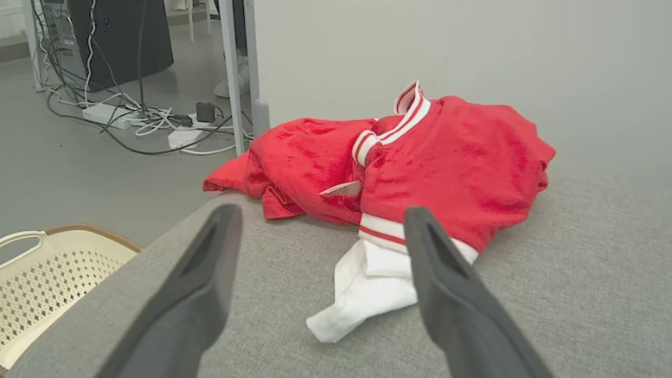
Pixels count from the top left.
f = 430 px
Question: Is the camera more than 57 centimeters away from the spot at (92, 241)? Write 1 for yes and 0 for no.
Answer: 1

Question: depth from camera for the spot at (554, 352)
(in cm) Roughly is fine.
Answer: 23 centimeters.

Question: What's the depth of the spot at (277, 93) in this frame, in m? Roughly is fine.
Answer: 1.01 meters.

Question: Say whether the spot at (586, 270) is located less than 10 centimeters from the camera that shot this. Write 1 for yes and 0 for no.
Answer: 0

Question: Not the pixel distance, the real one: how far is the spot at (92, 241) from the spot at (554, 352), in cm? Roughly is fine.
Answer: 82 centimeters.

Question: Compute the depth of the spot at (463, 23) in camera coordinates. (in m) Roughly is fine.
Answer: 0.74 meters.

